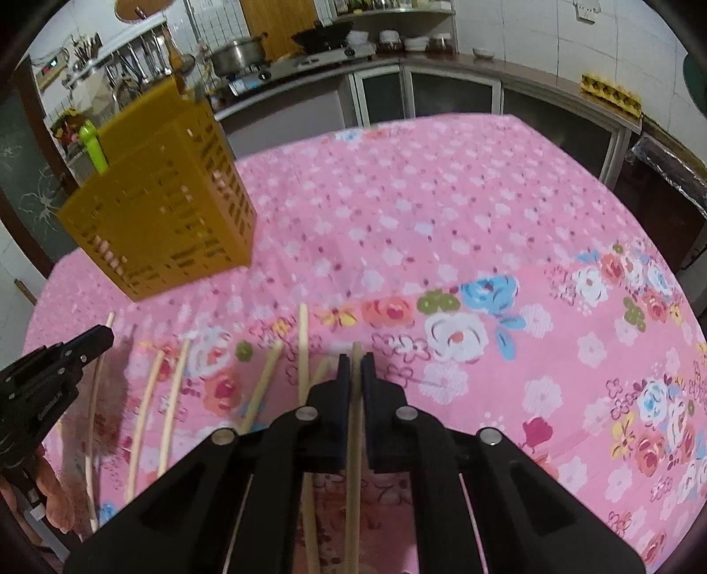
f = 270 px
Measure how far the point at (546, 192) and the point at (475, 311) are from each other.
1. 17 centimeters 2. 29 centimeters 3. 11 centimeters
1.
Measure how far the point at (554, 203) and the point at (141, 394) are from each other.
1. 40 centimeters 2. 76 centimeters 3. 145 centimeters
1.
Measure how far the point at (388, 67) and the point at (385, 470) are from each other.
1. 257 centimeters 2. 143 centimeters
2.
